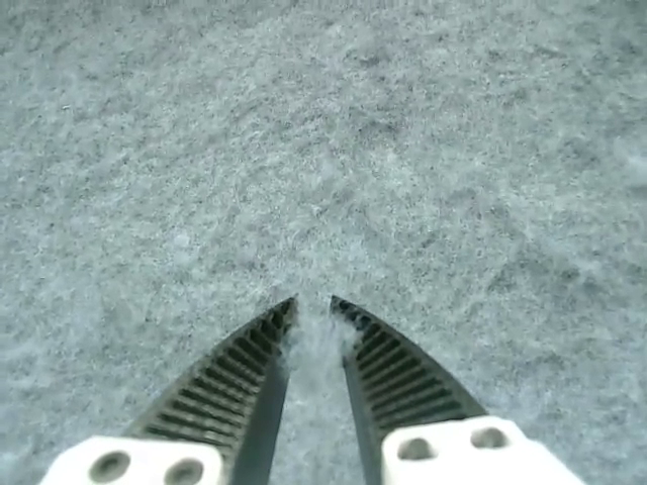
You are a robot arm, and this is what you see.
| the spot at (127, 289) camera depth | 17.4 cm |
| the spot at (361, 178) camera depth | 18.3 cm |
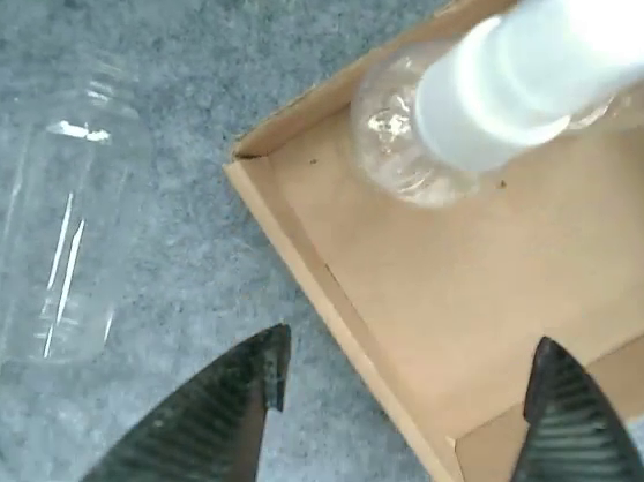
| the spot at (157, 321) camera depth | 21.7 cm |
| the spot at (418, 449) camera depth | 17.9 cm |
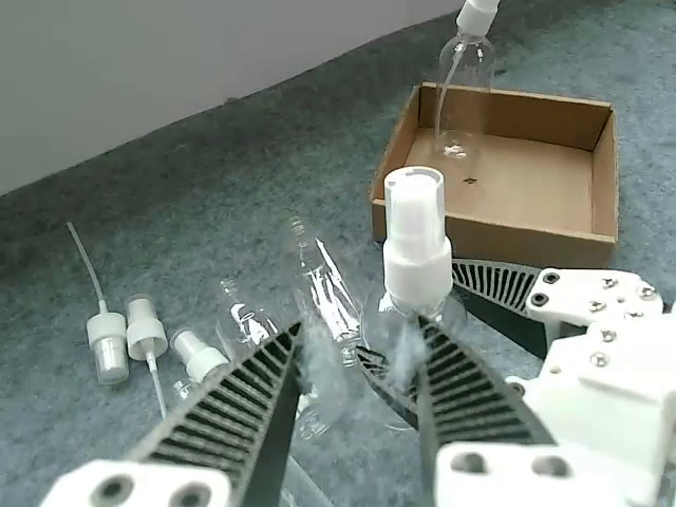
| the spot at (352, 20) camera depth | 50.5 cm |
| the spot at (196, 187) camera depth | 40.6 cm |
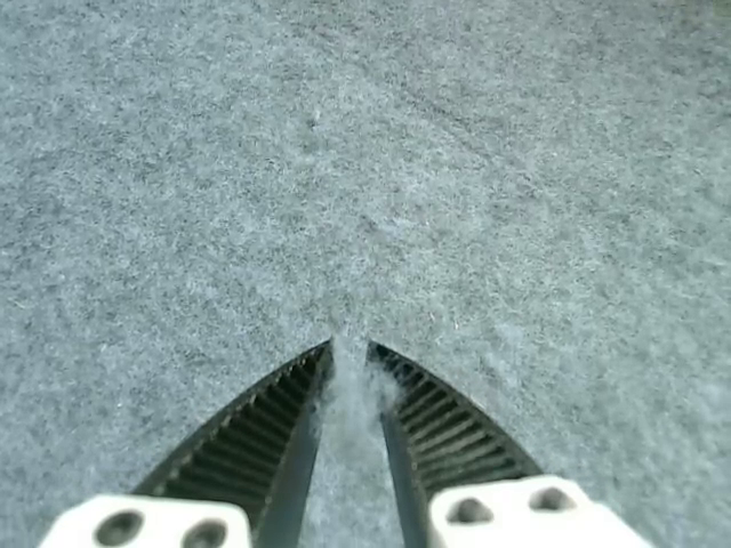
| the spot at (467, 284) camera depth | 18.4 cm |
| the spot at (635, 17) camera depth | 23.6 cm |
